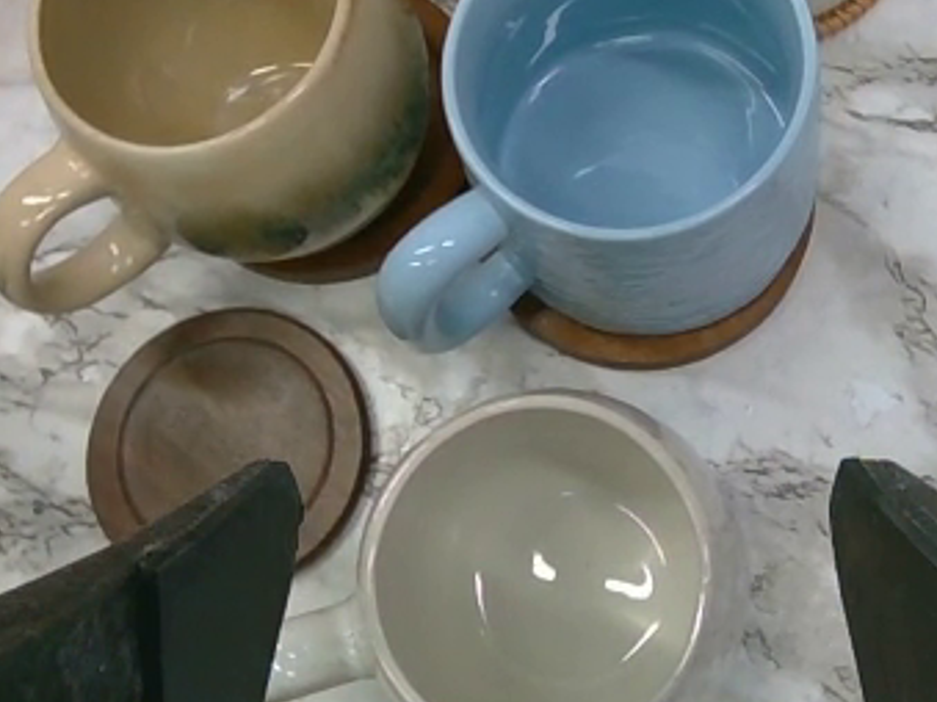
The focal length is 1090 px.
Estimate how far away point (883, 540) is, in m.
0.124
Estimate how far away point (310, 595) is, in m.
0.329
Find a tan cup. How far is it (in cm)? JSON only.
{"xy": [230, 64], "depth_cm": 34.2}
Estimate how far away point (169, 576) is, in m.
0.104
